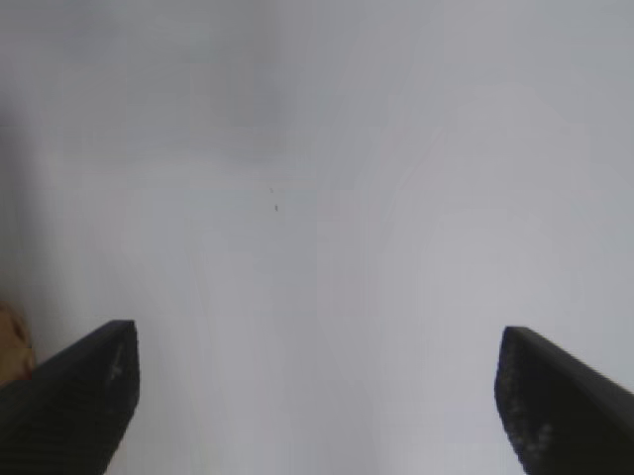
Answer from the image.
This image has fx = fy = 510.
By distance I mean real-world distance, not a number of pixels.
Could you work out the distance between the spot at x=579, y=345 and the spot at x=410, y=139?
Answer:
16.2 cm
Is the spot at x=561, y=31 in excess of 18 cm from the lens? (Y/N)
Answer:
Y
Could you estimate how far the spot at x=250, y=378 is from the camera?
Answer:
30.6 cm
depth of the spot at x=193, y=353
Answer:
30.2 cm
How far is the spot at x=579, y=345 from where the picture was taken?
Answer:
30.6 cm
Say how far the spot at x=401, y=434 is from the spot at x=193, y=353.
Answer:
13.9 cm
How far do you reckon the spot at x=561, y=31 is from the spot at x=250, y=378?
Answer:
26.8 cm
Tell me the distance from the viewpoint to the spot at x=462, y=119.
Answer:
28.2 cm
